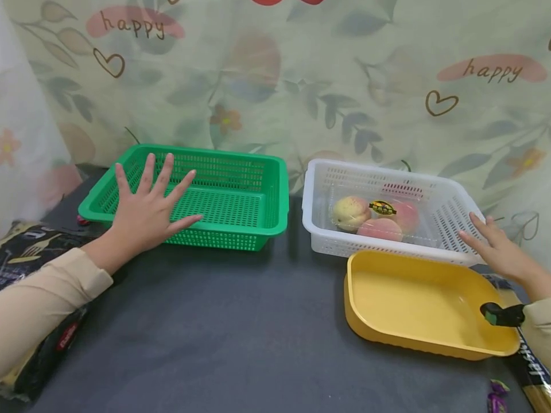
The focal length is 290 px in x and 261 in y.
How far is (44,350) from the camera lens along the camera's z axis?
0.351 m

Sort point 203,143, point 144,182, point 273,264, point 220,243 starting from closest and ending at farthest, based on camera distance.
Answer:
point 144,182 < point 220,243 < point 273,264 < point 203,143

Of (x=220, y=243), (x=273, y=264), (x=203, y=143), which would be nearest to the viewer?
(x=220, y=243)

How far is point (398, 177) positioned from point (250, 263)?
16.19 inches

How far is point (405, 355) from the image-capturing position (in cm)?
44.5

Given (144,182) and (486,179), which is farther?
(486,179)

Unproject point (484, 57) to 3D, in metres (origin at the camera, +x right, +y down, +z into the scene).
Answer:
(0.346, -0.274, 0.487)

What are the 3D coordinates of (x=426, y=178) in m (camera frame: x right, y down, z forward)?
(0.349, -0.073, 0.674)

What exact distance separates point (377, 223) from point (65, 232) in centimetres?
57.3

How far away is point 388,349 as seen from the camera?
0.448 metres

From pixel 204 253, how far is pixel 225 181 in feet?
0.716

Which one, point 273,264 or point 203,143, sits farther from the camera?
point 203,143

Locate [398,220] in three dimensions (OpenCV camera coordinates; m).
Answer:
(0.247, 0.030, 0.582)

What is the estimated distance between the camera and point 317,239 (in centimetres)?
54.5

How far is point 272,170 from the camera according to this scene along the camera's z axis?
2.120ft

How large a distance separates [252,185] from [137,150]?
26.8 cm

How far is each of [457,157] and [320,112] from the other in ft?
1.060

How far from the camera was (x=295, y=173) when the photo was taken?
694mm

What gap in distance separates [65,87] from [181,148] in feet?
0.865

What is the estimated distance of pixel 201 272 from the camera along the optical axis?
20.26 inches

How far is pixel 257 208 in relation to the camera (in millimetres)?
659

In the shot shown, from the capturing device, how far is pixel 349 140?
64.0cm
